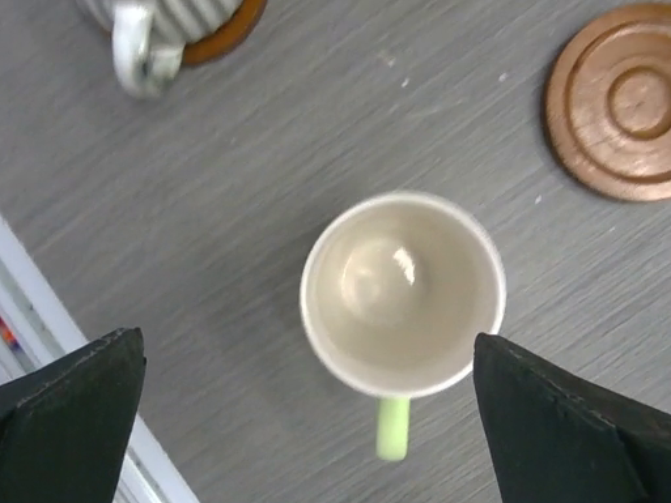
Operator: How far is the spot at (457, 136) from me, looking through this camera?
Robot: 33.2 cm
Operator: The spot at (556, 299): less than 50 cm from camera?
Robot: Yes
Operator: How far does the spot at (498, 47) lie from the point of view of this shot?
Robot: 33.1 cm
